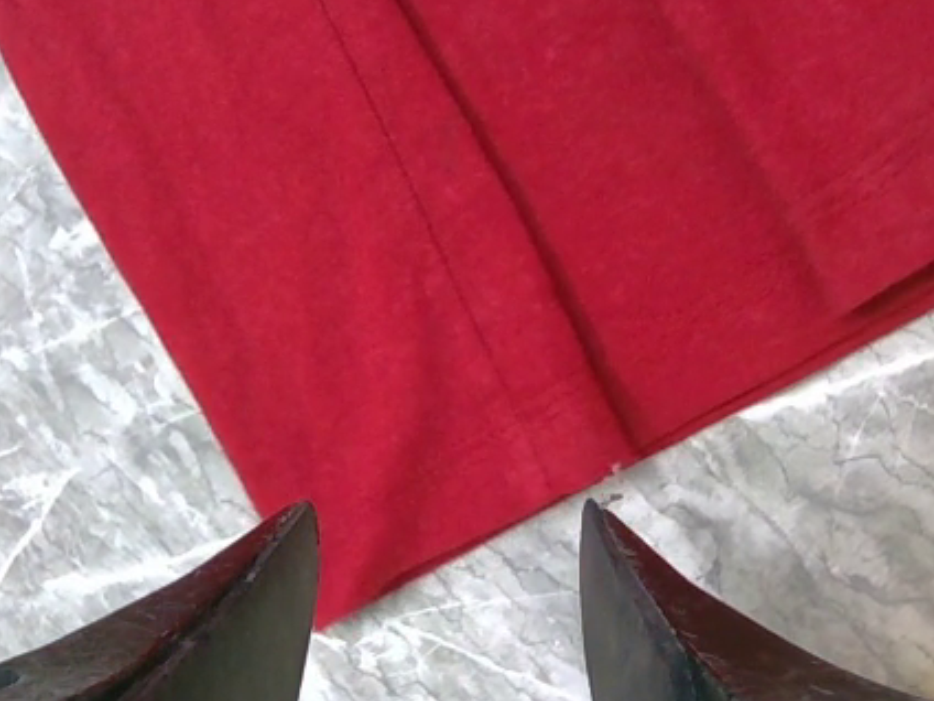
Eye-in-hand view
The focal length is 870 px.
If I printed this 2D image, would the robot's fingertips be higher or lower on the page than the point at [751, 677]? Higher.
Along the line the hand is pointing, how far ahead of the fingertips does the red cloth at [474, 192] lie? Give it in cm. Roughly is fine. 10 cm.
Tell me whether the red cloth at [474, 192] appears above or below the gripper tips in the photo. Above.
